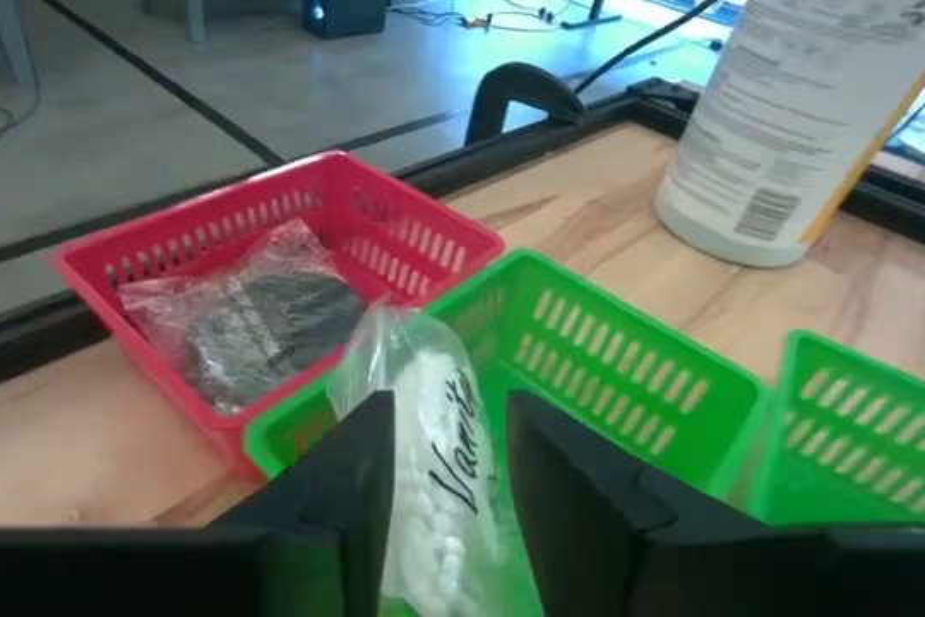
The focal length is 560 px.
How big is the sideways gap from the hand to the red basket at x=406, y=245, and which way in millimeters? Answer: I'd say 11 millimeters left.
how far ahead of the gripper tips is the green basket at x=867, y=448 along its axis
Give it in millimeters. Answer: Approx. 100 millimeters.
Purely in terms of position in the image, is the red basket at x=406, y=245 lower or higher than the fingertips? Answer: In the image, the red basket at x=406, y=245 appears higher than the fingertips.
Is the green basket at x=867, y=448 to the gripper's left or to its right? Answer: Right for the green basket at x=867, y=448.
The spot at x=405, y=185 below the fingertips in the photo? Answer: No.
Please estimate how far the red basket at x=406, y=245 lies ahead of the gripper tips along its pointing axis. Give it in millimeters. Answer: 184 millimeters more.
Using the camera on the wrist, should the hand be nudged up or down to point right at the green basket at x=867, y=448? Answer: It has to go down to point at the green basket at x=867, y=448.
